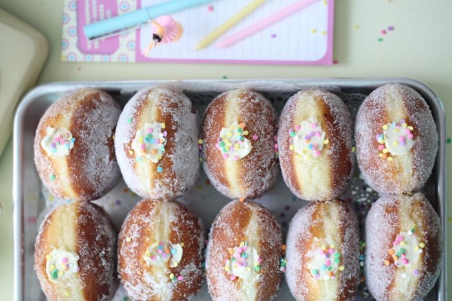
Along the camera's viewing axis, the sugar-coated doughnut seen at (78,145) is 56 cm out.
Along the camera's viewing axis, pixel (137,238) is 55 cm out.
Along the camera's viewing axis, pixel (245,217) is 55 cm out.
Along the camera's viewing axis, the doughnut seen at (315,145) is 53 cm out.
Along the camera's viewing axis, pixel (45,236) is 56 cm out.
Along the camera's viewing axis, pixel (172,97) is 56 cm out.
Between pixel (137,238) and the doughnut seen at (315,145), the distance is 15 cm.
